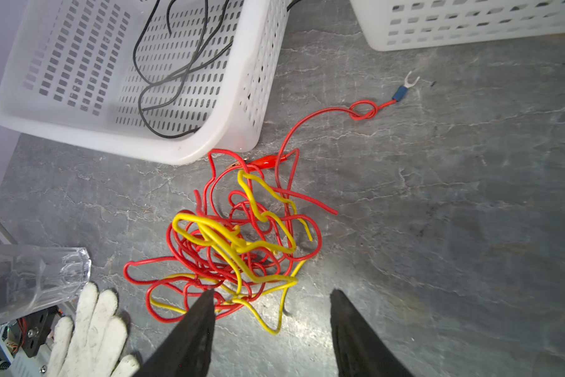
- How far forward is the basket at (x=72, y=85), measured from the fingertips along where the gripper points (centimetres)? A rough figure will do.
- ~26cm.
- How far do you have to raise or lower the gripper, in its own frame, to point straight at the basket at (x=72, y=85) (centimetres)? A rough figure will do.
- Up: 7cm.
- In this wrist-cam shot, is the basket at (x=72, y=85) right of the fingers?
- No.
